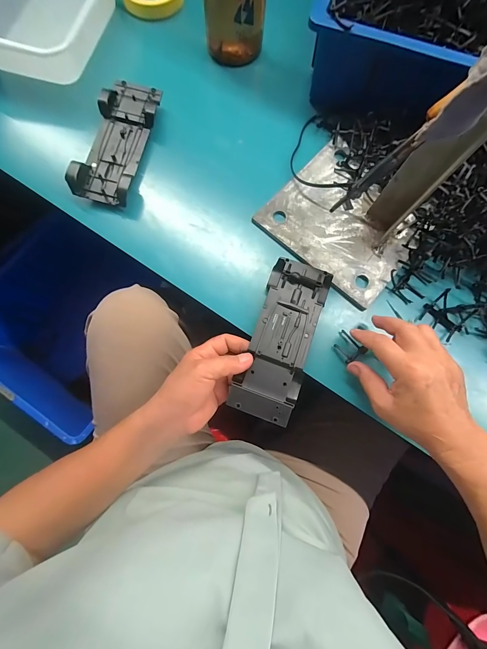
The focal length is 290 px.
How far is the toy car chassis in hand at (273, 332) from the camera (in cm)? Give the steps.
Edges: (309, 266), (255, 417)
Physical size ≈ 19.5 cm
Apparent size = sqrt((309 - 255)^2 + (417 - 266)^2) = 160 px
Distance = focal length * physical size / apparent size = 290 * 19.5 / 160 = 35.3 cm
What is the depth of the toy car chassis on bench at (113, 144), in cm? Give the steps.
Edges: (132, 84), (92, 201)
Physical size ≈ 17.3 cm
Apparent size = sqrt((132 - 92)^2 + (201 - 84)^2) = 124 px
Distance = focal length * physical size / apparent size = 290 * 17.3 / 124 = 40.5 cm
